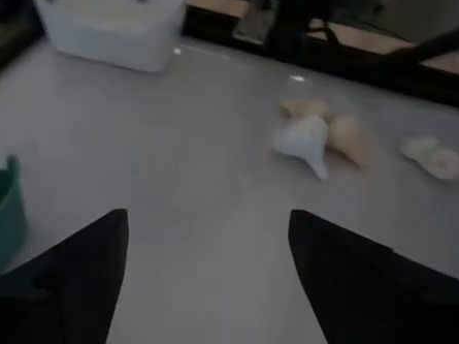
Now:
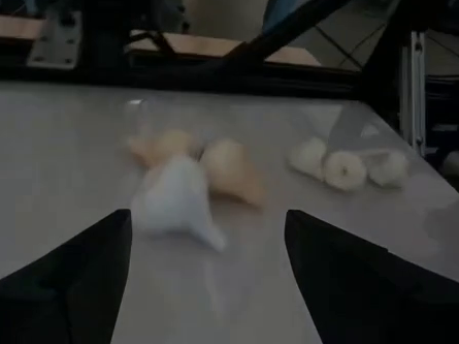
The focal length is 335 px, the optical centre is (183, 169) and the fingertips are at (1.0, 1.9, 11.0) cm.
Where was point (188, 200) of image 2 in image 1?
[310, 143]
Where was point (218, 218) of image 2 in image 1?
[327, 162]
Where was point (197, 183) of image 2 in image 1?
[319, 134]
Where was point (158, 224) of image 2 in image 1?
[285, 150]
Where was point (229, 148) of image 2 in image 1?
[351, 121]
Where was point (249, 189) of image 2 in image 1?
[357, 154]
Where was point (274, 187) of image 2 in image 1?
[380, 160]
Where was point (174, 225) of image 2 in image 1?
[295, 155]
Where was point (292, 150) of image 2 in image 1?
[406, 139]
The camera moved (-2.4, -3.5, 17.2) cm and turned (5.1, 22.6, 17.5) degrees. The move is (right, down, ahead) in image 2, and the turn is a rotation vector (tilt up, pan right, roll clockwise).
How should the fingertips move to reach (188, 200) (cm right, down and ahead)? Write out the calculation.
Same point in image 1: (310, 143)
Lens distortion: small
Without the rotation = (310, 143) rotated by (-5.1, -22.6, -17.5) degrees = (166, 158)
Parallax in y = 158 - 200 = -42 px
Pixels from centre = 158 - 169 = -11 px
Depth = (focal length × move down - pixels from centre × move ahead) / parallax = (335 × (-3.5) - (-11) × 17.2) / (-42) = (-1172.5 - (-189.2)) / (-42) = -983.3 / (-42) = 23.4 cm
Right of the camera = (x - centre x) × depth / focal length = (188 - 183) × 23.4 / 335 = 0.3 cm
Down from the camera = (y - centre y) × depth / focal length = (200 - 169) × 23.4 / 335 = 2.2 cm
Offset = (right, down, depth) - fingertips = (0.3, 2.2, 23.4) - (1.0, 1.9, 11.0) = (-0.7, 0.3, 12.4) cm
Between the fingers? no
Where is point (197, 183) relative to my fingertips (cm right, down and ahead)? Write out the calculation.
Same point in image 1: (319, 134)
Lens distortion: small
Without the rotation = (319, 134) rotated by (-5.1, -22.6, -17.5) degrees = (171, 148)
Parallax in y = 148 - 183 = -35 px
Pixels from centre = 148 - 169 = -21 px
Depth = (focal length × move down - pixels from centre × move ahead) / parallax = (335 × (-3.5) - (-21) × 17.2) / (-35) = (-1172.5 - (-361.2)) / (-35) = -811.3 / (-35) = 23.2 cm
Right of the camera = (x - centre x) × depth / focal length = (197 - 183) × 23.2 / 335 = 1.0 cm
Down from the camera = (y - centre y) × depth / focal length = (183 - 169) × 23.2 / 335 = 1.0 cm
Offset = (right, down, depth) - fingertips = (1.0, 1.0, 23.2) - (1.0, 1.9, 11.0) = (0.0, -0.9, 12.2) cm
Between the fingers? no
